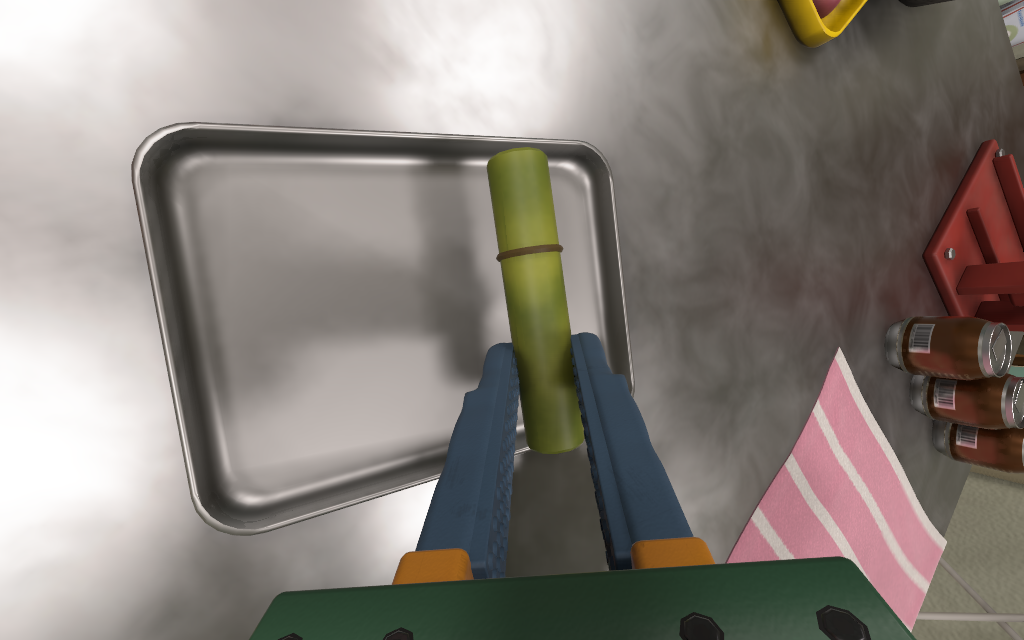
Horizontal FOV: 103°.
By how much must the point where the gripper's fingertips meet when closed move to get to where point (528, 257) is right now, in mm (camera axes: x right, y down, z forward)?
(-7, -38, -18)

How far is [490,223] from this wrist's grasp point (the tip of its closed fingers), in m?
0.08

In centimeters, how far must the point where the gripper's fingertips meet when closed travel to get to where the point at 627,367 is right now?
7.6

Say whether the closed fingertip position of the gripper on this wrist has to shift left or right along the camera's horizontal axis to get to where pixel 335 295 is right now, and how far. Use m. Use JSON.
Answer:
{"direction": "left", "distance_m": 0.090}

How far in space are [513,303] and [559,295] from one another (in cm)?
1.8

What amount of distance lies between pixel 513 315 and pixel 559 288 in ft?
0.07

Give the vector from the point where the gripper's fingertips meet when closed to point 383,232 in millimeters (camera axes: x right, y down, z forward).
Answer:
(-71, -55, 17)

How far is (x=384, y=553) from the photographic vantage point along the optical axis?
188 millimetres

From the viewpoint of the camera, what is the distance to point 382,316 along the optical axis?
184mm

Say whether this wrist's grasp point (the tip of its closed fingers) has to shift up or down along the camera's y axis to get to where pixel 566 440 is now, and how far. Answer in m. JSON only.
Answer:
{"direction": "down", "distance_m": 0.031}

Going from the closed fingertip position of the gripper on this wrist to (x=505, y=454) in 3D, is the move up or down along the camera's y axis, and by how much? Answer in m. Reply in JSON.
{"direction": "down", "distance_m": 0.021}

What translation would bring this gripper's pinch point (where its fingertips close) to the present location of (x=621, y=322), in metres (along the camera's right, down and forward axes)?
(0.047, -0.014, 0.056)

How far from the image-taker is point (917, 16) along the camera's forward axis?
0.39 metres

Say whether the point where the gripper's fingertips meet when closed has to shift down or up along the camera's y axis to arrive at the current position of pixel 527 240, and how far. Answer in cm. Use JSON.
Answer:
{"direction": "up", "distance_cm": 4.4}

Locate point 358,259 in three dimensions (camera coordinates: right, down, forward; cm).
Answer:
(-6.8, -2.7, 17.9)

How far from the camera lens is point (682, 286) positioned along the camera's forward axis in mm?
264

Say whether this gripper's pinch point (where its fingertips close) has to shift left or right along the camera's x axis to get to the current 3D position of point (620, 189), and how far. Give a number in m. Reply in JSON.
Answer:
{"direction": "right", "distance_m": 0.051}

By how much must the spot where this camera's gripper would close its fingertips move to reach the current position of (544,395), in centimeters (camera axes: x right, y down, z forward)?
(-0.1, 1.3, -1.4)

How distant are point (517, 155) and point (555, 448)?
10.9 cm

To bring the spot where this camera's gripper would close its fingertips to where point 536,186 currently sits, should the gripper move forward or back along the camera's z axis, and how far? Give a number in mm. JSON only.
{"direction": "back", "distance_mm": 18}
